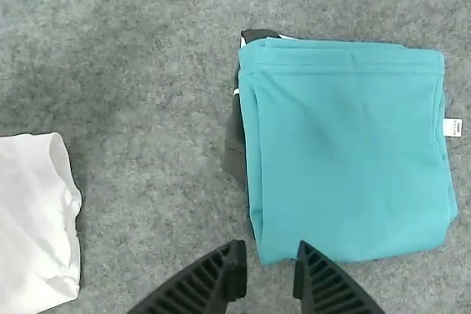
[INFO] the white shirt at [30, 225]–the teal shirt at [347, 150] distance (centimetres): 24.7
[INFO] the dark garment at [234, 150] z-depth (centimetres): 29.5
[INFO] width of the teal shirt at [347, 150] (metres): 0.151
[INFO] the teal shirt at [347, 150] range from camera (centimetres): 27.9
